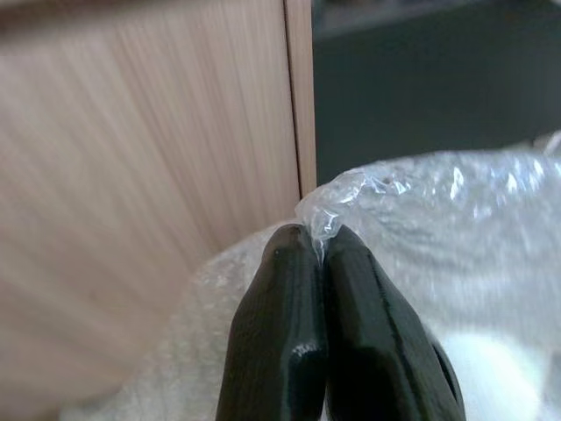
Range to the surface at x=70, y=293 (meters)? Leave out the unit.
0.354
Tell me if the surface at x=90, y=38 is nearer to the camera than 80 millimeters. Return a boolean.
false
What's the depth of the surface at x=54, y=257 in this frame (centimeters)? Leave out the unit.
30.8
